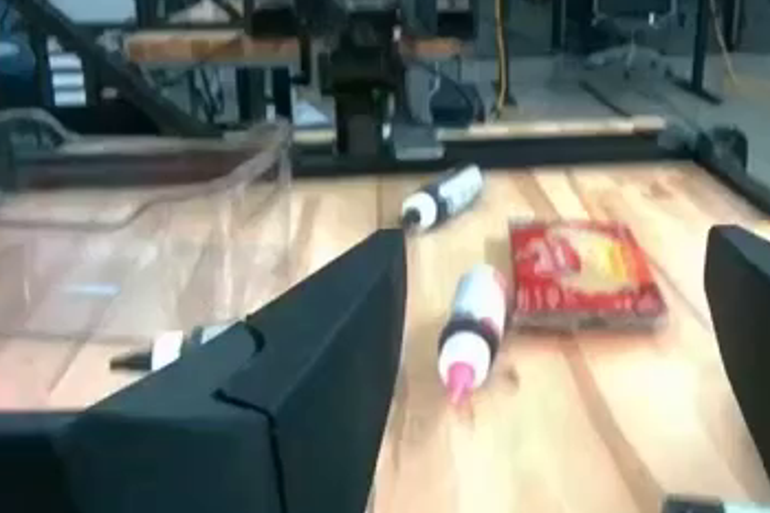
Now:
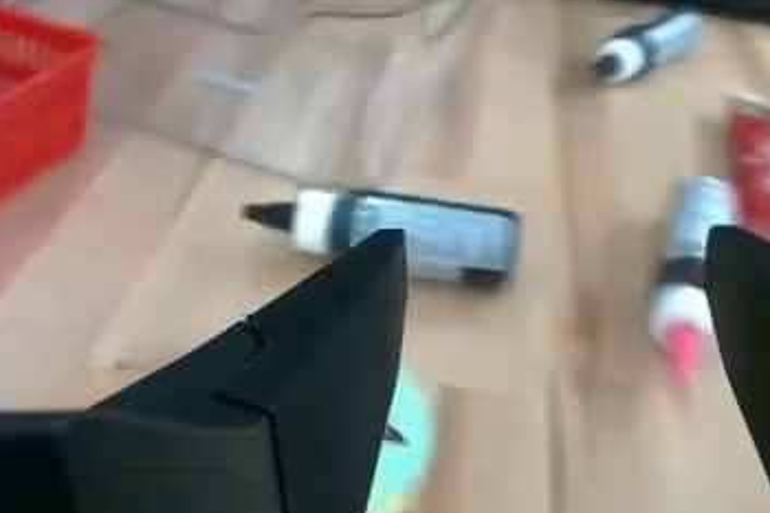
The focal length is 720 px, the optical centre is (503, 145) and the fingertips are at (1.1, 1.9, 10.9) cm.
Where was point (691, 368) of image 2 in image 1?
[468, 390]
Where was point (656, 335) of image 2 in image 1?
[441, 376]
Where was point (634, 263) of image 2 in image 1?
[432, 341]
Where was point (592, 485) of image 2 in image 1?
[395, 491]
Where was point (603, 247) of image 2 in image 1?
[408, 336]
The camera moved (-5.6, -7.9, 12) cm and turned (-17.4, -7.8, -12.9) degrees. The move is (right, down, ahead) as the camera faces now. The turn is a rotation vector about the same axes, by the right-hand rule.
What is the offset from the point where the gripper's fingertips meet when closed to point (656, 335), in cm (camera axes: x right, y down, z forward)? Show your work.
Same point in image 1: (441, 376)
Lens distortion: small
Corrected for the turn = (441, 376) rotated by (17.4, 7.8, 12.9) degrees = (516, 143)
Disparity in y = 143 - 335 = -192 px
Pixels from centre = 143 - 145 = -2 px
Depth = (focal length * move down - pixels from centre * move ahead) / disparity = (720 * (-7.9) - (-2) * 12) / (-192) = (-5688 - (-24)) / (-192) = -5664 / (-192) = 29.5 cm
Right of the camera = (x - centre x) * depth / focal length = (656 - 503) * 29.5 / 720 = 6.3 cm
Down from the camera = (y - centre y) * depth / focal length = (335 - 145) * 29.5 / 720 = 7.8 cm
Offset = (right, down, depth) - fingertips = (6.3, 7.8, 29.5) - (1.1, 1.9, 10.9) = (5.2, 5.9, 18.6) cm
Between the fingers? no
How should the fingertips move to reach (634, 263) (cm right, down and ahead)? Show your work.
Same point in image 1: (432, 341)
Lens distortion: small
Corrected for the turn = (432, 341) rotated by (17.4, 7.8, 12.9) degrees = (515, 110)
Disparity in y = 110 - 263 = -153 px
Pixels from centre = 110 - 145 = -35 px
Depth = (focal length * move down - pixels from centre * move ahead) / disparity = (720 * (-7.9) - (-35) * 12) / (-153) = (-5688 - (-420)) / (-153) = -5268 / (-153) = 34.4 cm
Right of the camera = (x - centre x) * depth / focal length = (634 - 503) * 34.4 / 720 = 6.3 cm
Down from the camera = (y - centre y) * depth / focal length = (263 - 145) * 34.4 / 720 = 5.6 cm
Offset = (right, down, depth) - fingertips = (6.3, 5.6, 34.4) - (1.1, 1.9, 10.9) = (5.2, 3.7, 23.5) cm
Between the fingers? no
